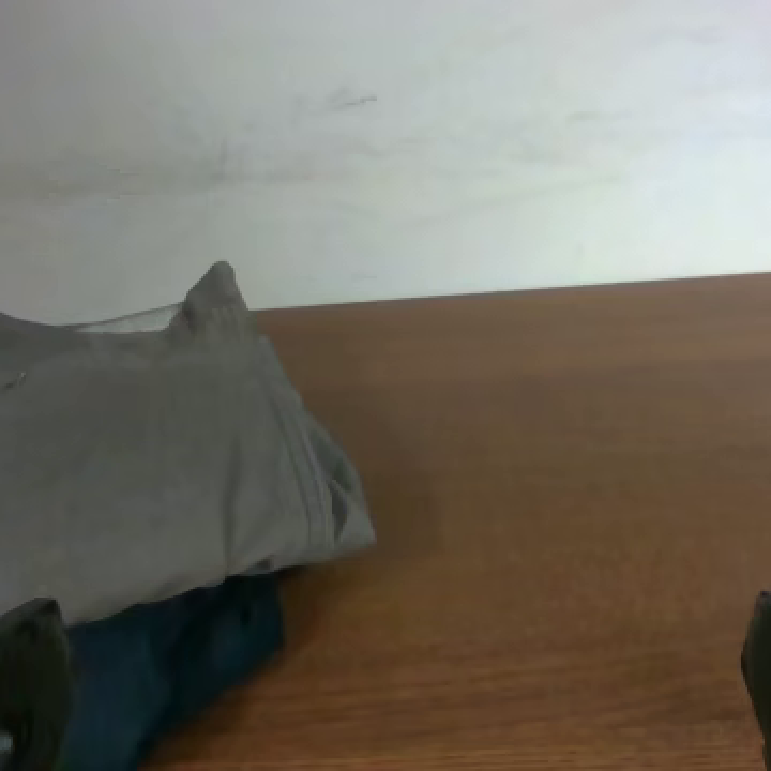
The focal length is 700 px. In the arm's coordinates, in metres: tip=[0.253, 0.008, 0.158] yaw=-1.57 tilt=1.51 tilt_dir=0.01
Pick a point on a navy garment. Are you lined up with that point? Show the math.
Navy garment: pixel (161, 656)
Going straight down, the gripper lands: below the image
Gap right in the image: about -0.103 m
Gap up in the image: about 0.107 m
Image right, in the arm's axes = (cos(yaw), sin(yaw)) = (cos(-1.57), sin(-1.57)) = (0.001, -1.000)
Image up, in the arm's axes = (-sin(yaw), cos(yaw)) = (1.000, 0.001)
Move = gap right * image right + gap up * image up = -0.103 * (0.001, -1.000) + 0.107 * (1.000, 0.001) = (0.107, 0.103) m
New position = tip + move = (0.253, 0.008) + (0.107, 0.103) = (0.360, 0.111) m
Length of the move = sqrt(0.107^2 + 0.103^2) = 0.149 m
Lined up (within 0.02 m)? 0.149 >= 0.02, so no
